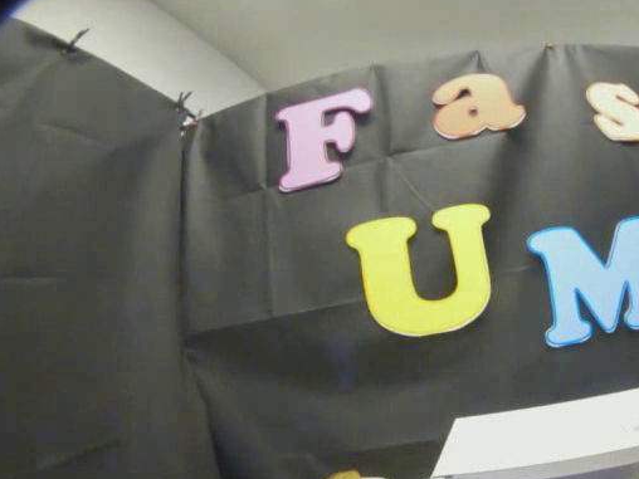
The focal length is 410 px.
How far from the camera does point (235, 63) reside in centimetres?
237.2

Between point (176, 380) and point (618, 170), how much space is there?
52.91 inches

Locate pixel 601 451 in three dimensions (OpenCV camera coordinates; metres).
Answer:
(0.342, 0.297, 0.340)

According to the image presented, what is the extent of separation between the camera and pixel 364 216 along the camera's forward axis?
106.2 centimetres

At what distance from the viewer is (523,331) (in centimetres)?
83.4

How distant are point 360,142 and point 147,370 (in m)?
0.895

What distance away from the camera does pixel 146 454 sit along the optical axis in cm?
76.9

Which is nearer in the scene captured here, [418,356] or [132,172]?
[418,356]

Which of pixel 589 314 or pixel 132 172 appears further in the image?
pixel 132 172

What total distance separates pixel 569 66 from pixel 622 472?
1.328m

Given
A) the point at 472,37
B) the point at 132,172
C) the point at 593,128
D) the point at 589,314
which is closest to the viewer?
the point at 589,314

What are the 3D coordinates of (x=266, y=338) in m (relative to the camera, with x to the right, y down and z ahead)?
(-0.146, 0.279, 1.006)

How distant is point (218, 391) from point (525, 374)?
79.9 cm

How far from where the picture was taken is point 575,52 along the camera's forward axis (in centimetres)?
106.1

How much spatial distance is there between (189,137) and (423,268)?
3.253ft

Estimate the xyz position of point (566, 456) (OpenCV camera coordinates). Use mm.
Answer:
(299, 308, 361)

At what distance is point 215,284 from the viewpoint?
1104mm

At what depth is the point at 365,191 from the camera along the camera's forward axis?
1.091 metres

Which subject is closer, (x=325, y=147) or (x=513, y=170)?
(x=513, y=170)

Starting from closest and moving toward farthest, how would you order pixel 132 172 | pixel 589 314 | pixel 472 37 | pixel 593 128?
1. pixel 589 314
2. pixel 593 128
3. pixel 132 172
4. pixel 472 37

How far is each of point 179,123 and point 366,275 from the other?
0.992 m

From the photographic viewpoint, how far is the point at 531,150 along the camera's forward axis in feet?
3.210

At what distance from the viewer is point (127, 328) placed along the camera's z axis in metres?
0.900
